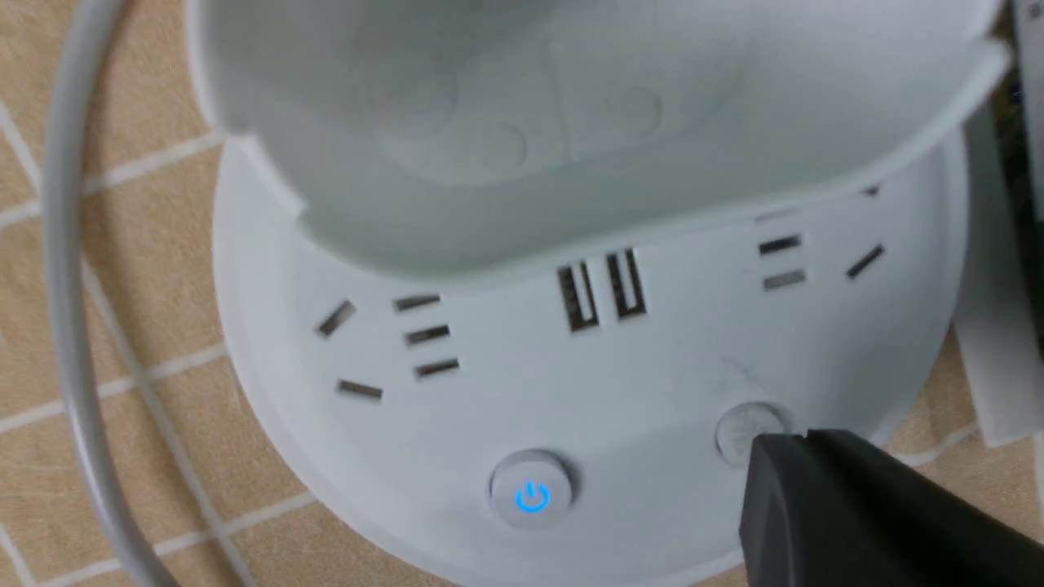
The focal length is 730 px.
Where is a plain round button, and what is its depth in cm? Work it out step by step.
Location: (738, 429)
Opposite edges: (720, 454), (773, 407)
Size in the image = √((773 − 720)² + (454 − 407)²) = 71 px
True size ≈ 1.4 cm
Depth = focal length × true size ÷ size in the image = 730 × 1.4 ÷ 71 = 14.4 cm
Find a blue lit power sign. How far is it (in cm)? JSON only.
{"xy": [532, 489], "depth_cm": 14.3}
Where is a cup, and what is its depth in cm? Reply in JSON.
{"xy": [572, 121], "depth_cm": 12.8}
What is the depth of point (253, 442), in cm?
17.2
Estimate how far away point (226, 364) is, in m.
0.166
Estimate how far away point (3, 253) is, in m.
0.155
